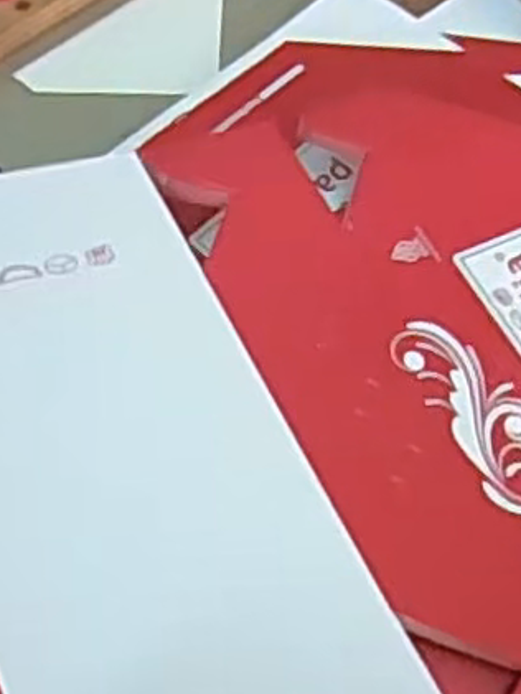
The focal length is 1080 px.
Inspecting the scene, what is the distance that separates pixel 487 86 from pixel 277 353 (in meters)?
0.207

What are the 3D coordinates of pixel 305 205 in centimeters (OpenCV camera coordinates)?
(1.9, -5.9, 43.9)

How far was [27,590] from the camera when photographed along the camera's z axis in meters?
0.324

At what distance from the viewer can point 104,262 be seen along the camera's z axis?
0.399m

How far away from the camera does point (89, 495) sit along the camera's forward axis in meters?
0.350

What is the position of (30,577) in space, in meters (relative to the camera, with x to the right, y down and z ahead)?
(-0.068, 0.068, 0.327)

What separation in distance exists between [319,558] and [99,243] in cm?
14.0

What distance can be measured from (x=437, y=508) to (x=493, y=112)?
0.688 ft

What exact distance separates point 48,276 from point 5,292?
0.018 meters

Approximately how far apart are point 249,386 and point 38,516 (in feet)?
0.292

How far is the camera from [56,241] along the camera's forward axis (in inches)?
15.60

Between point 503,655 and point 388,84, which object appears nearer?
point 503,655

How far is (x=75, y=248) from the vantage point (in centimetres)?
39.7

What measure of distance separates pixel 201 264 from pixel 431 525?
0.127m

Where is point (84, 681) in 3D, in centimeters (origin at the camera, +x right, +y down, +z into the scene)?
(-5.0, 9.4, 31.6)

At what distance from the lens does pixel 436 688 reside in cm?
34.6

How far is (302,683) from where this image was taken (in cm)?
33.5

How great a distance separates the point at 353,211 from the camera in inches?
17.41

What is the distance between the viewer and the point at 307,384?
1.284ft
